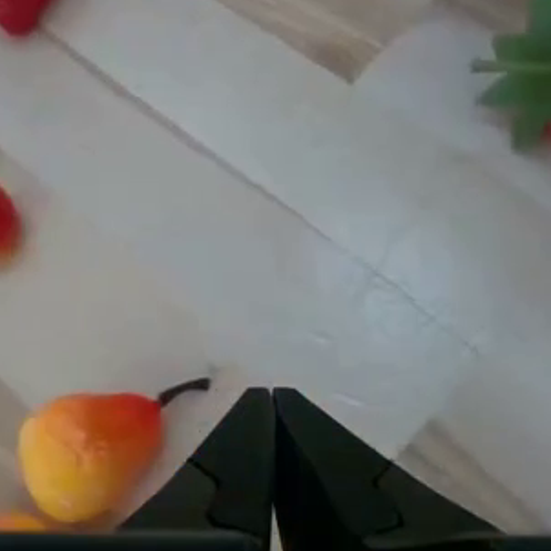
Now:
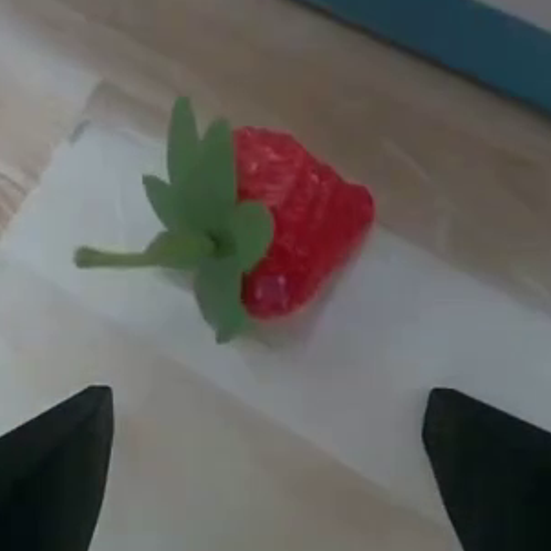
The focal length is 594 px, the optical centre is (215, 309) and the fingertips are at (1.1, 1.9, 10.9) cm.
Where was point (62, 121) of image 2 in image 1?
[411, 12]
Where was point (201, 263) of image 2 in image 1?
[537, 92]
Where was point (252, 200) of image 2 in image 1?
out of view
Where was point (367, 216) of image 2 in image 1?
out of view
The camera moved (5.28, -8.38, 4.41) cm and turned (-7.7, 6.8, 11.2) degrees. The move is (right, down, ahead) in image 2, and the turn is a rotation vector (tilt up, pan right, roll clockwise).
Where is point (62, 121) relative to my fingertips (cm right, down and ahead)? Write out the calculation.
In image 1: (411, 12)
Lens distortion: small
Corrected for the turn = (411, 12) rotated by (7.7, -6.8, -11.2) degrees = (277, -114)
Shift in y = -114 − 121 = -235 px
Pixels from centre = -114 − 309 = -423 px
Depth = (focal length × move down − pixels from centre × move ahead) / shift = (594 × (-8.38) − (-423) × 4.41) / (-235) = (-4977.72 − (-1865.43)) / (-235) = -3112.29 / (-235) = 13.2 cm
Right of the camera = (x − centre x) × depth / focal length = (62 − 215) × 13.2 / 594 = -3.4 cm
Down from the camera = (y − centre y) × depth / focal length = (121 − 309) × 13.2 / 594 = -4.2 cm
Offset = (right, down, depth) − fingertips = (-3.4, -4.2, 13.2) − (1.1, 1.9, 10.9) = (-4.5, -6.1, 2.3) cm
Between the fingers? no
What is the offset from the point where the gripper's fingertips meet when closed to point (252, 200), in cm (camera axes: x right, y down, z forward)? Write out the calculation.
In image 1: out of view, so can't triangulate
Estimated depth ≈ 9.4 cm
Right of the camera = (x − centre x) × depth / focal length = (252 − 215) × 9.4 / 594 = 0.6 cm
Down from the camera = (y − centre y) × depth / focal length = (200 − 309) × 9.4 / 594 = -1.7 cm
Offset = (right, down, depth) − fingertips = (0.6, -1.7, 9.4) − (1.1, 1.9, 10.9) = (-0.5, -3.6, -1.5) cm
Between the fingers? no
